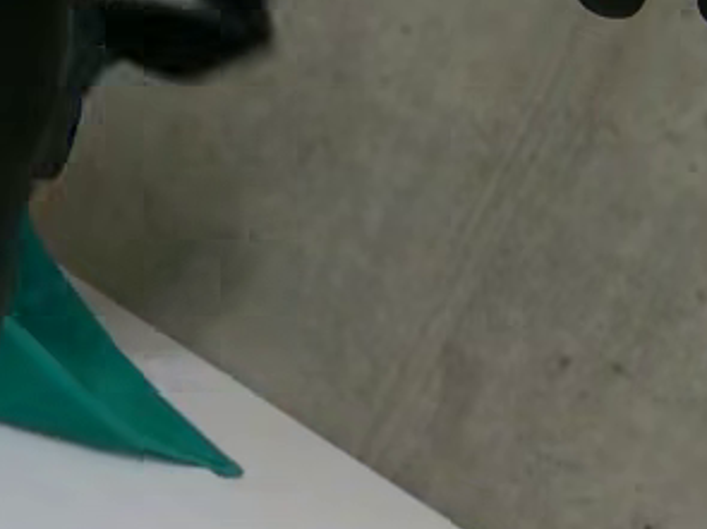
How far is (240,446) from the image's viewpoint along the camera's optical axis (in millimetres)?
672

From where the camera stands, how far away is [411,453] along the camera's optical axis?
73.7 centimetres

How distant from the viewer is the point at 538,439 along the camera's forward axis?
0.693 metres

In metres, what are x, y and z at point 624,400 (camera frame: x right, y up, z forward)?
(0.197, -0.099, 0.667)

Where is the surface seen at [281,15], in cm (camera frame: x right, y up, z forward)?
(-5.7, 20.3, 80.4)

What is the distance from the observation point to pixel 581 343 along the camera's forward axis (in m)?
0.684

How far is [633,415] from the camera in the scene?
0.664m

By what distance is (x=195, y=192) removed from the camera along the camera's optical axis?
83.6 cm

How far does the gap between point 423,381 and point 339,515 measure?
0.479 ft

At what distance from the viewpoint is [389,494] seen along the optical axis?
28.24 inches

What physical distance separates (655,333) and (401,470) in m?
0.226

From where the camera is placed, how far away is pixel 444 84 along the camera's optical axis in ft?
2.432

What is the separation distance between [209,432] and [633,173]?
35.4cm

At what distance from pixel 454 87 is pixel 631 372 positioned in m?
0.256

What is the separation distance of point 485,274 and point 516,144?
0.328 feet

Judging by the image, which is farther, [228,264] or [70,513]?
[228,264]

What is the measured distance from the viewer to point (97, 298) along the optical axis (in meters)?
0.854

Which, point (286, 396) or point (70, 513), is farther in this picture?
point (286, 396)

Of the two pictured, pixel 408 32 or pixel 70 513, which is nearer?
pixel 70 513

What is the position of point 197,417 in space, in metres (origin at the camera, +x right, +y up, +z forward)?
(-0.111, -0.111, 0.686)

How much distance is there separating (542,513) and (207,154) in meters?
0.411
